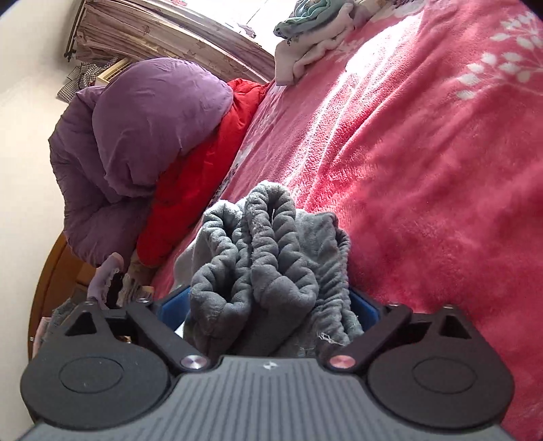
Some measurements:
1. Do you think the spot at <463, 220> or the spot at <459, 76> is closer to the camera? Tell me briefly.
The spot at <463, 220> is nearer the lens.
2. Guess how far the spot at <120, 258> is from the lens. Tell me briefly.
26.0 in.
3. What depth does the camera see the spot at <178, 37> at? Tell me briefly.
Looks like 58.9 in.
4. Please tell me the depth of the spot at <105, 142> as seen from the camera. Tell me briefly.
Roughly 21.7 in.
5. Kindly provide the distance between the spot at <371, 27> and the spot at <120, 258>. Tell me briefly.
Best guess: 32.7 in.
6. Using depth, how far is the spot at <463, 220> from the spot at <105, 142>? Tell me briefly.
About 29.1 in apart.
7. How much distance separates the camera from the spot at <371, 27>? Tell me briefly.
About 11.6 in from the camera.
